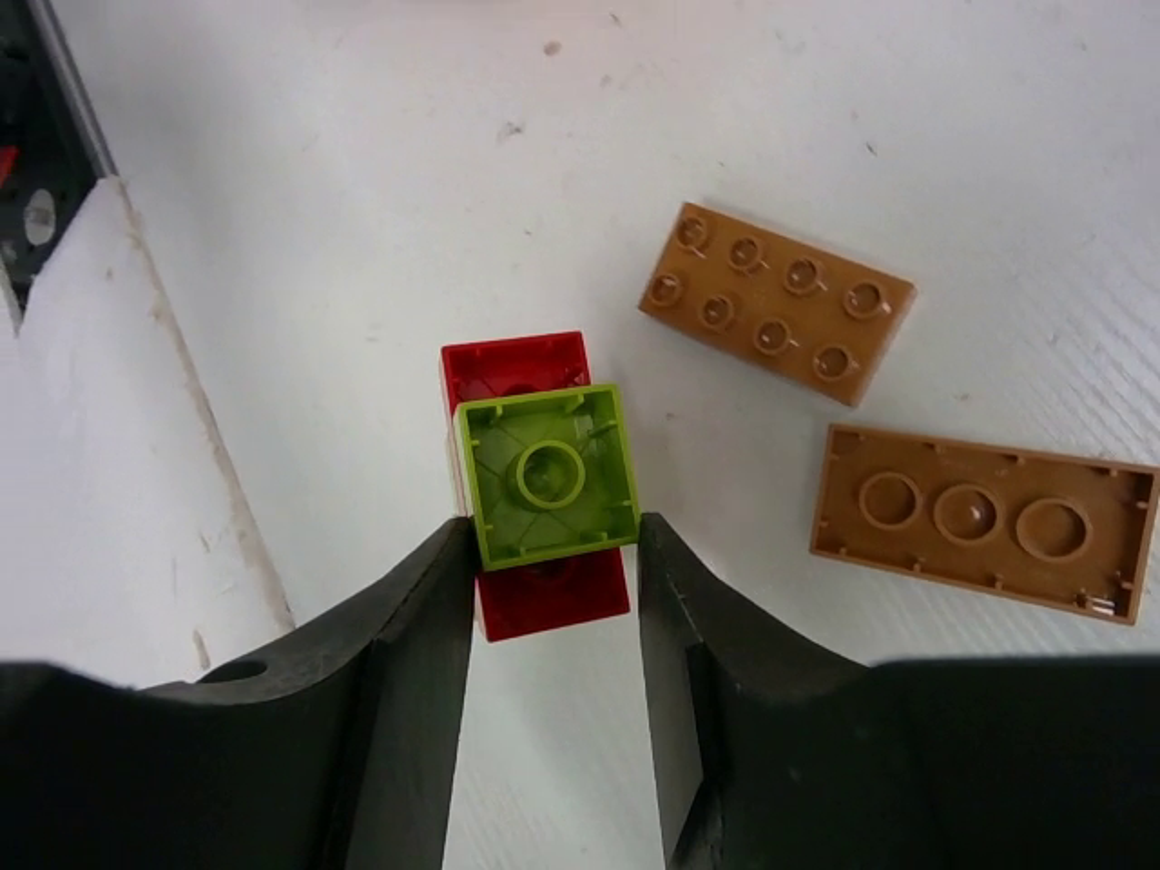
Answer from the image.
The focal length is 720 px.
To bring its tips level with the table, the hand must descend 6 centimetres.
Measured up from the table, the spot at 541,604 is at 6 centimetres.
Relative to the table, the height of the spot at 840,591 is 0 centimetres.
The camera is 19 centimetres above the table.
